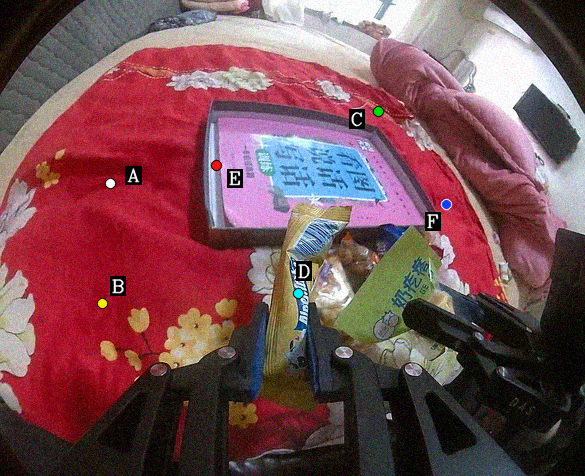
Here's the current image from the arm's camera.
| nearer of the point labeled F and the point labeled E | the point labeled E |
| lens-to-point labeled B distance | 0.131 m |
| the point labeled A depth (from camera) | 0.186 m |
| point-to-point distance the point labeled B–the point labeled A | 0.138 m |
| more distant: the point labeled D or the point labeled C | the point labeled C |
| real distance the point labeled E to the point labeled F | 0.443 m |
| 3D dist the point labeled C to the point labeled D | 0.572 m |
